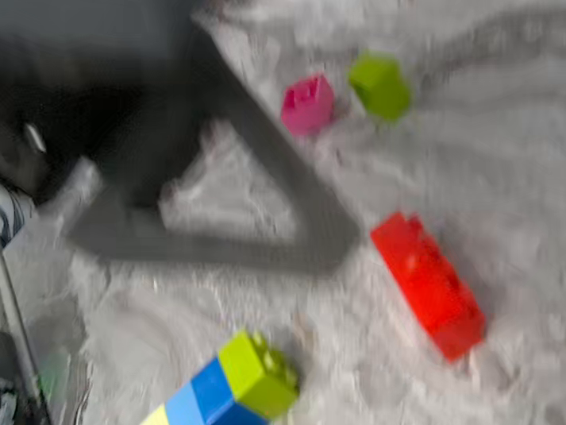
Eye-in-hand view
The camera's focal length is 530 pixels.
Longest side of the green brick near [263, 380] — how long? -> 4.4 cm.
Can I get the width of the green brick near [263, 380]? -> 3.0 cm.
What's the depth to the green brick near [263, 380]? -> 25.7 cm.
